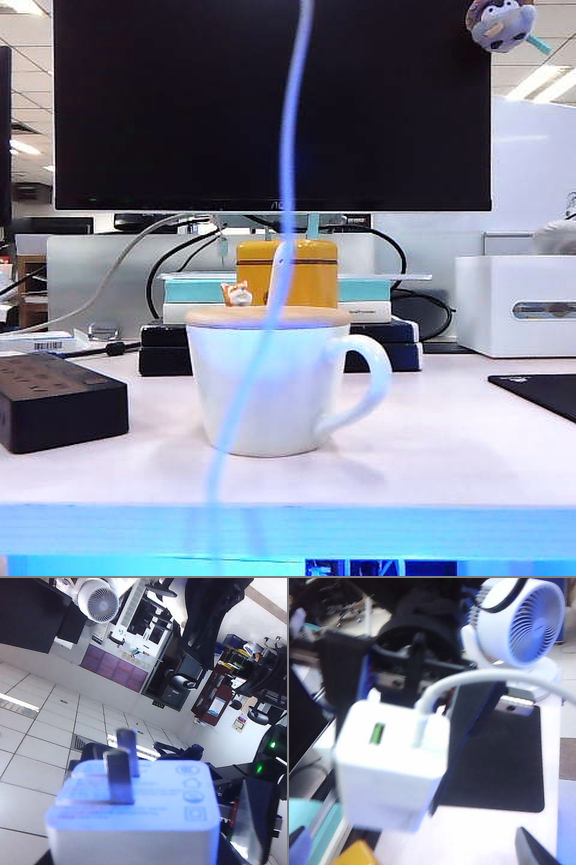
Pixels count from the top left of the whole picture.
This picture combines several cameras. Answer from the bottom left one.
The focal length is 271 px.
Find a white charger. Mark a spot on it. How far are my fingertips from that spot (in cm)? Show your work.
Where the fingertips would meet: pixel (144, 826), depth ≈ 9.6 cm
White charger: pixel (136, 818), depth ≈ 7.3 cm
Ahead = object depth - fingertip depth = 7.3 - 9.6 = -2.3 cm
Right of the fingertips ≈ 0.0 cm
Down from the fingertips ≈ -1.1 cm
Total distance = √(ahead² + right² + down²) = √((-2.3)² + 0.0² + (-1.1)²) = 2.5 cm
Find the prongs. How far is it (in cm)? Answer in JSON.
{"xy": [118, 772], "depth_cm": 7.8}
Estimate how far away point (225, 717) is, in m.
5.41
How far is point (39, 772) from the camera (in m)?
2.89
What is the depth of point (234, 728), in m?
5.04
